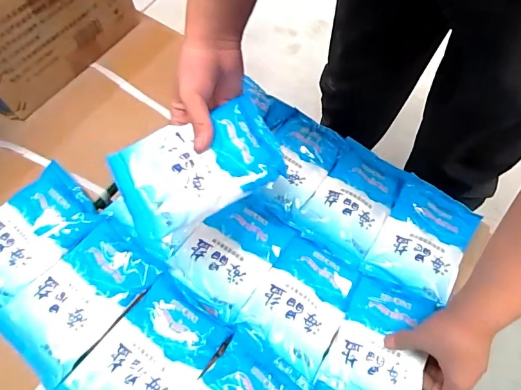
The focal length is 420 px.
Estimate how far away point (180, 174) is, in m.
0.428
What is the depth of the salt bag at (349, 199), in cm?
60.2
